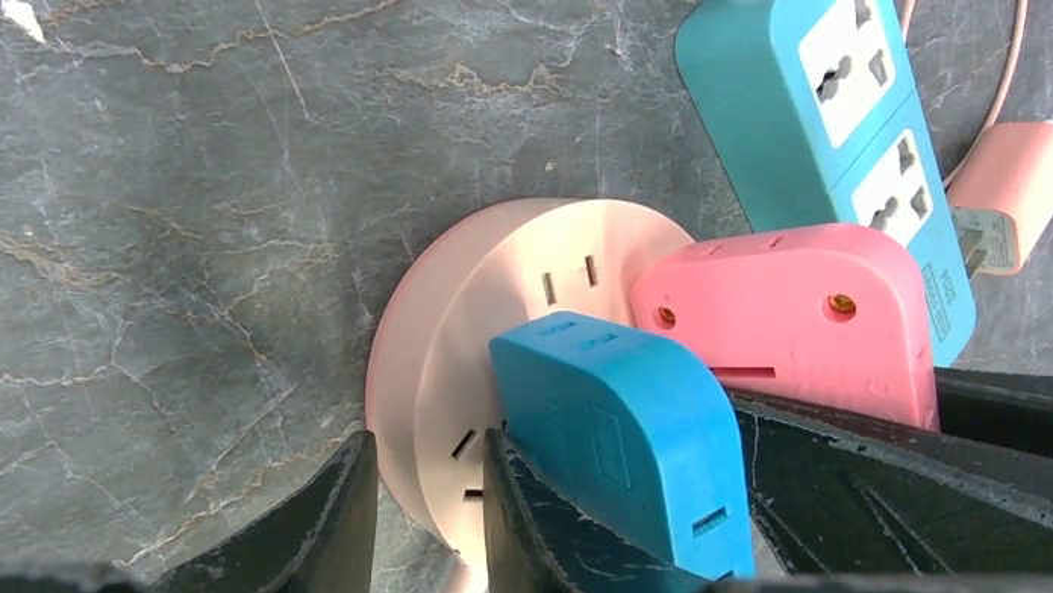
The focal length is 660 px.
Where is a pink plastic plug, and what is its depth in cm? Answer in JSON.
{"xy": [791, 304], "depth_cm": 12.8}
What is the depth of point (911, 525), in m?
0.12
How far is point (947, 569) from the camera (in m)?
0.12
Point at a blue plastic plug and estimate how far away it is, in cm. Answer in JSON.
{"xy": [618, 408], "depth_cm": 9.9}
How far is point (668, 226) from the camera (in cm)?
16.1
